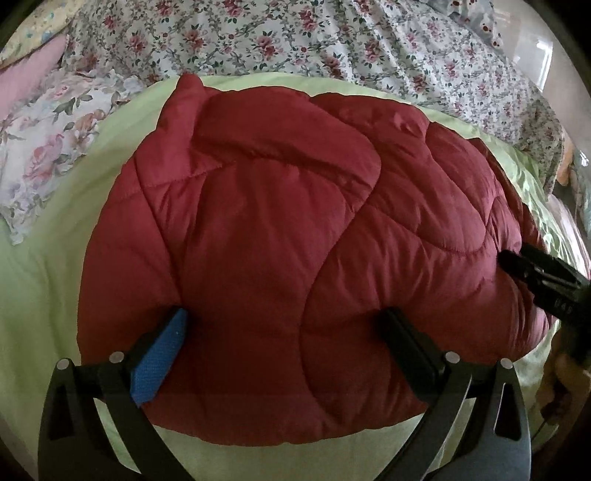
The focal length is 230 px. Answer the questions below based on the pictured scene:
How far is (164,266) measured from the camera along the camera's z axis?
0.103 meters

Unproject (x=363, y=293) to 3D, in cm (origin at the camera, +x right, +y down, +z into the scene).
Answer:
(3.7, 2.4, 10.0)

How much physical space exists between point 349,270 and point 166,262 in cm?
9.0

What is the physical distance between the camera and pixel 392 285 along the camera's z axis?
0.336ft

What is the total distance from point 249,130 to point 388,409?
0.196 metres

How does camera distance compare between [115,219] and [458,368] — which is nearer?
[458,368]

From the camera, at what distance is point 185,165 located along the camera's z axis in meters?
0.138

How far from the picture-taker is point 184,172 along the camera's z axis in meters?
0.134

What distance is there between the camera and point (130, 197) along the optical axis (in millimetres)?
115

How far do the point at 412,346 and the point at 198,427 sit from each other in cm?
10.2

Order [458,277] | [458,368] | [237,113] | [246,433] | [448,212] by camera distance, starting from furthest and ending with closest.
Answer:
[237,113] > [448,212] > [458,277] > [246,433] > [458,368]

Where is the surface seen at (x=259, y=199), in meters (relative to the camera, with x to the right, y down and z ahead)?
(-0.013, -0.023, 0.120)

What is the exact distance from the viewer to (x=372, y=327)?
97 millimetres

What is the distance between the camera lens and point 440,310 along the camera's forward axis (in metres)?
0.098

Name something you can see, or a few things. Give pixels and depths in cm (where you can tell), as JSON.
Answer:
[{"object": "light green sheet", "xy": [44, 281]}, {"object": "floral duvet", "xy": [332, 44]}, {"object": "puffy red quilted garment", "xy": [277, 204], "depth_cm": 11.9}]

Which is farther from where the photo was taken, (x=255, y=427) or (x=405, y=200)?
(x=405, y=200)

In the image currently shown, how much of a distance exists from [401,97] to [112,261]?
0.605 m

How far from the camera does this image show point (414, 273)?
10.4 centimetres
